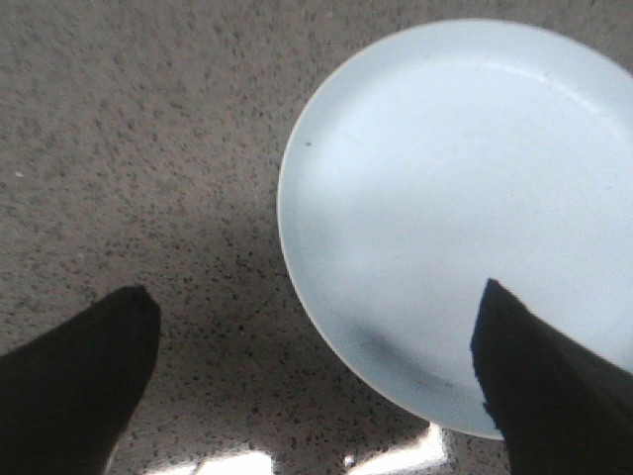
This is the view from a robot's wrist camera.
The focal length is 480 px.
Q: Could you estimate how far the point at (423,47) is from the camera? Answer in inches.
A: About 9.3 inches.
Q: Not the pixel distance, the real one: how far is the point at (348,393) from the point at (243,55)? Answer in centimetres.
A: About 16.8 centimetres.
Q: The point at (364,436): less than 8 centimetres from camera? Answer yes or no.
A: No.
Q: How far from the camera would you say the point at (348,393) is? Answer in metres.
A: About 0.200 metres.
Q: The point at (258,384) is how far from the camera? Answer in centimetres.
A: About 20.0 centimetres.
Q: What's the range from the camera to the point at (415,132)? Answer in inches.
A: About 9.2 inches.
